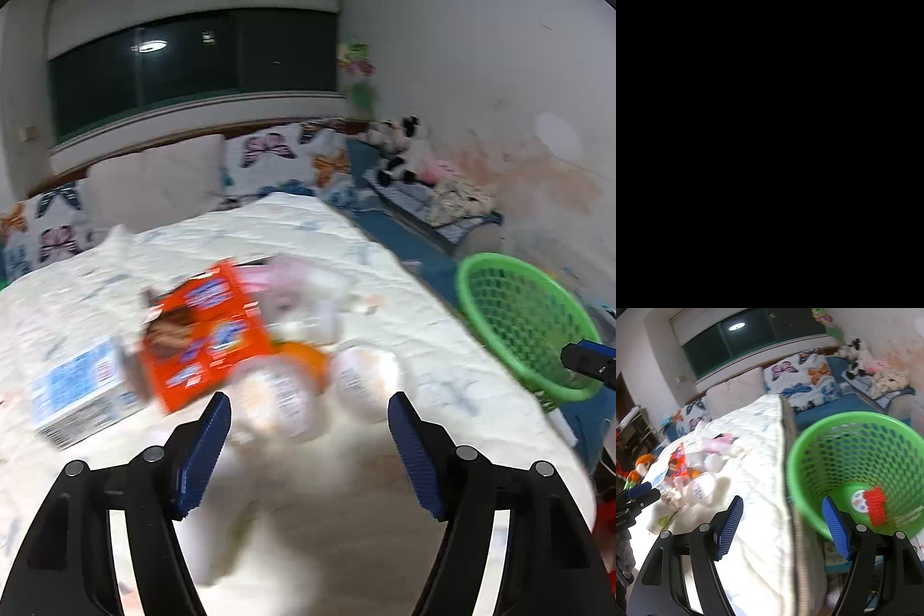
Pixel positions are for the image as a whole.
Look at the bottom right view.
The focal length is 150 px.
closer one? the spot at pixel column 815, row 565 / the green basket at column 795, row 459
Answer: The spot at pixel column 815, row 565.
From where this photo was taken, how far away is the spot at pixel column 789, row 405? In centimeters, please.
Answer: 47.2 centimeters.
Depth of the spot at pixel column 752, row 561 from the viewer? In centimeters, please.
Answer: 14.9 centimeters.
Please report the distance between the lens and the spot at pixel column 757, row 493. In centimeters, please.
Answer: 22.6 centimeters.
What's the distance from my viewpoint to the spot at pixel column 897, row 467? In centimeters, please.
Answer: 23.6 centimeters.
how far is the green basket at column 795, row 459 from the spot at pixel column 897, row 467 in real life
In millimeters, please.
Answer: 243 millimeters.
